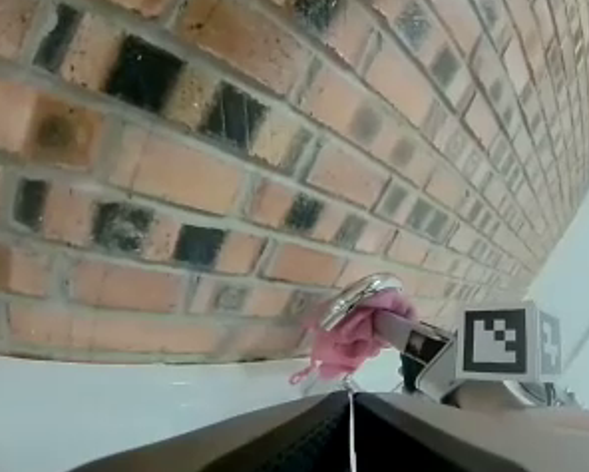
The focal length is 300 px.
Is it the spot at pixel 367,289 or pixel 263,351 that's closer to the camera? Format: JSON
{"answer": "spot at pixel 367,289"}
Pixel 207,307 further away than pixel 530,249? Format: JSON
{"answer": false}
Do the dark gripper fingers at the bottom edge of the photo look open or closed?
Closed, or very nearly so
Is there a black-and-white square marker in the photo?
Yes, a black-and-white square marker is on a white block at the right.
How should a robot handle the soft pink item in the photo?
Pinch a fold of it firmly and lift slowly so it doesn't slip or snag.
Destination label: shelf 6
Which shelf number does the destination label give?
Shelf 6
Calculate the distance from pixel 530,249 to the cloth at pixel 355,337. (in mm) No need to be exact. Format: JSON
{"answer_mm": 973}
